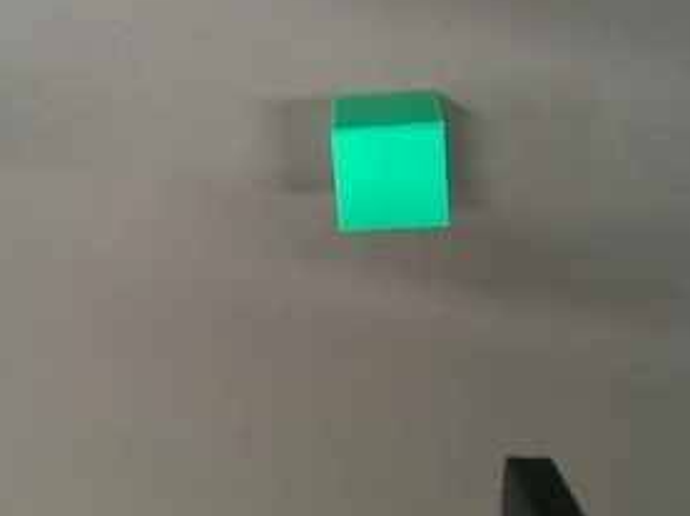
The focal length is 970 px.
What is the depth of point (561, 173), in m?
0.310
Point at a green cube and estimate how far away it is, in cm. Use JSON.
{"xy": [389, 138], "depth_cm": 28.7}
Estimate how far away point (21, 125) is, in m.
0.325
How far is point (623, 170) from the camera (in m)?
0.308
